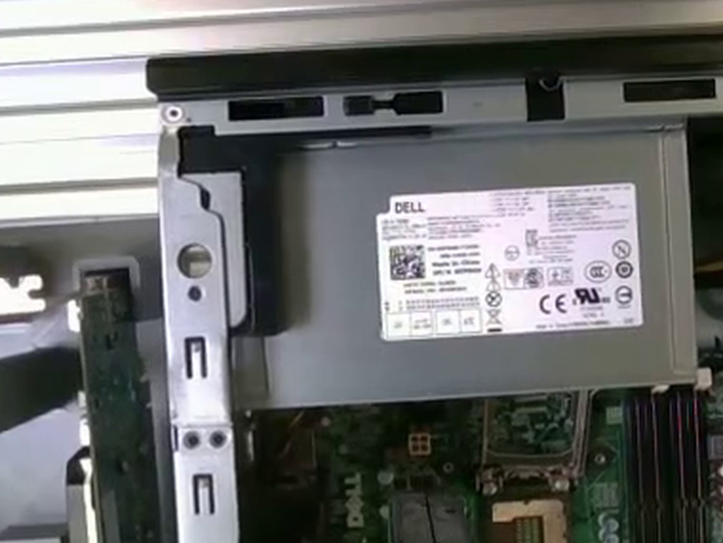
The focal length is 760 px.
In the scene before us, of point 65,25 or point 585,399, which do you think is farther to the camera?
point 65,25

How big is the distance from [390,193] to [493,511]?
0.20m

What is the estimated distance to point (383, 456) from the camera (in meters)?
0.36

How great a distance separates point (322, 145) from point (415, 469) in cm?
19.9

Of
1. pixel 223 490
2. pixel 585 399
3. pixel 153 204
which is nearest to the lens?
pixel 223 490

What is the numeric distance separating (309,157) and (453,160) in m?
0.04

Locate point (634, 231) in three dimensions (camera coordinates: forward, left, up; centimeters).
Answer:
(22.2, -8.1, 1.2)

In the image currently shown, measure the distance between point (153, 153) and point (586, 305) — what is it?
24.2 centimetres

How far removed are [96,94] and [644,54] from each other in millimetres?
272

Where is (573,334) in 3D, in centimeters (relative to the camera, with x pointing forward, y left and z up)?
(22.2, -6.3, -1.9)

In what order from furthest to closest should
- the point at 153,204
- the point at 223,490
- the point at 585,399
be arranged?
the point at 153,204 > the point at 585,399 > the point at 223,490

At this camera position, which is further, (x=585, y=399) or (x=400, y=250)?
(x=585, y=399)

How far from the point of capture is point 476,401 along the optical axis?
36.2 cm

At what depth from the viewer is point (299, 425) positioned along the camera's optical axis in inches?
12.98

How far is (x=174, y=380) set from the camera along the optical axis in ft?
0.68

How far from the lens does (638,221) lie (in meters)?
0.22

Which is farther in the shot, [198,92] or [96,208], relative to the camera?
[96,208]

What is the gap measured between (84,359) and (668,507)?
0.909 ft

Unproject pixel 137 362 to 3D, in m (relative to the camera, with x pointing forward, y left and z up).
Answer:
(0.346, 0.103, -0.042)

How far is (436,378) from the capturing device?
22.2 cm

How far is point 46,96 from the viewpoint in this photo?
0.38 m

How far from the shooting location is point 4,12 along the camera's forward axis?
0.38m

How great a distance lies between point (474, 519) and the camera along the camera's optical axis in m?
0.36
